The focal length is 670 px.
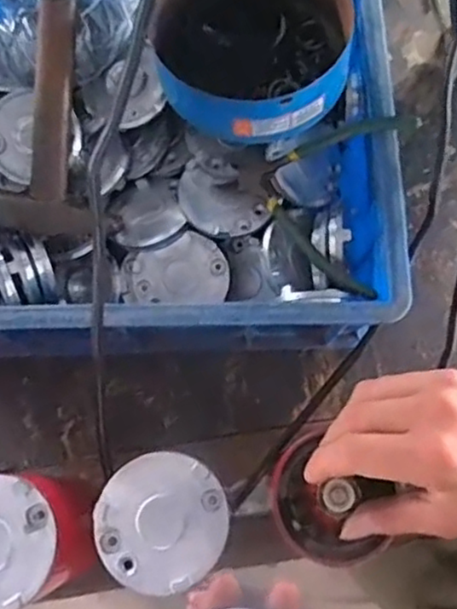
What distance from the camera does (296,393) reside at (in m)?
0.585

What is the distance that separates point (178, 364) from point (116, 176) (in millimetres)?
169

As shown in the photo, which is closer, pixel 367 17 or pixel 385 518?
pixel 385 518

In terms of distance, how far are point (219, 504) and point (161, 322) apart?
0.402 ft

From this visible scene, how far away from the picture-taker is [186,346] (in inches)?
22.85

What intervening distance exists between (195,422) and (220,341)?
73 mm

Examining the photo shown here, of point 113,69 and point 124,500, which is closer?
point 124,500

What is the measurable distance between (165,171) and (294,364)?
20.1cm

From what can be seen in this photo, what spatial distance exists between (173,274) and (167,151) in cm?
10.5

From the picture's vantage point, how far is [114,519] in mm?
399

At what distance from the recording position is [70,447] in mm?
575

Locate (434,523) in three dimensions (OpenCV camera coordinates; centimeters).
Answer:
(11.1, 11.8, 36.6)

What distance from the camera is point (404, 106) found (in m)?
0.640

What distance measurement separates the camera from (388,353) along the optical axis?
0.589 metres

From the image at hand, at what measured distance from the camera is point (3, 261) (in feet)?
1.754

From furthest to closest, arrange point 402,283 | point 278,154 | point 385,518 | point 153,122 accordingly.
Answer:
point 153,122
point 278,154
point 402,283
point 385,518

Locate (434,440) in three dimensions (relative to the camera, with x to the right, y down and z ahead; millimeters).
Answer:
(103, 68, 335)

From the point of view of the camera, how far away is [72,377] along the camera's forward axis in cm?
58.5

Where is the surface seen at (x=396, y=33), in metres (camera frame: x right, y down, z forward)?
(0.174, -0.280, 0.665)

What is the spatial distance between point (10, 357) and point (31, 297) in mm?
71

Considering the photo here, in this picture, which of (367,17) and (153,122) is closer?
(367,17)

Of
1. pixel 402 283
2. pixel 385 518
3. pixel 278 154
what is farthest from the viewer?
pixel 278 154

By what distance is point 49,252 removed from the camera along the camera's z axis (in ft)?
1.802
